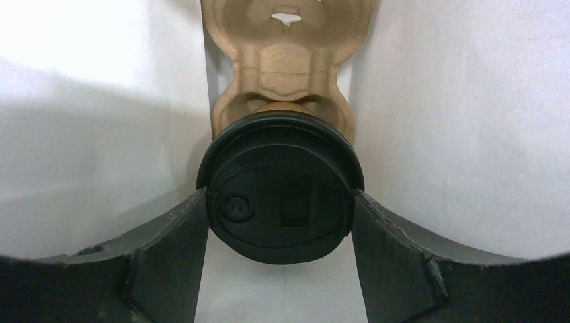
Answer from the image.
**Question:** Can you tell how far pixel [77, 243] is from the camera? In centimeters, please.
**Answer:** 20.1 cm from the camera.

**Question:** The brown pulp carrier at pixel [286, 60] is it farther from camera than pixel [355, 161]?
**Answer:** yep

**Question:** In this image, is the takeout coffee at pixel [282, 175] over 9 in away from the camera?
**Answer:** nope

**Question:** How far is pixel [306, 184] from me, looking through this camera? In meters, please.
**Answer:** About 0.135 m.

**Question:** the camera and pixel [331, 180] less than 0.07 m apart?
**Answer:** nope

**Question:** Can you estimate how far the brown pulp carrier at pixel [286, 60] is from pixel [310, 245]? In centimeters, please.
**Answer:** ~11.2 cm

